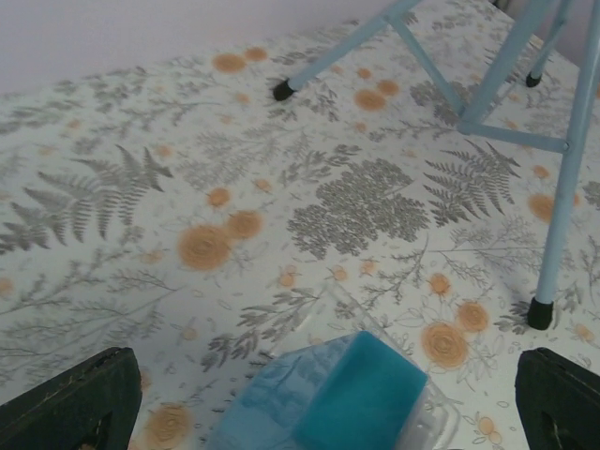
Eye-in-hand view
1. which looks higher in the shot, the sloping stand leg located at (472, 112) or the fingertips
The sloping stand leg located at (472, 112)
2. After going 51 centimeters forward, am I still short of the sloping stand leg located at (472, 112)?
No
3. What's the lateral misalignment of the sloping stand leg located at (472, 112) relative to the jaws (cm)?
Right 15.1 centimeters
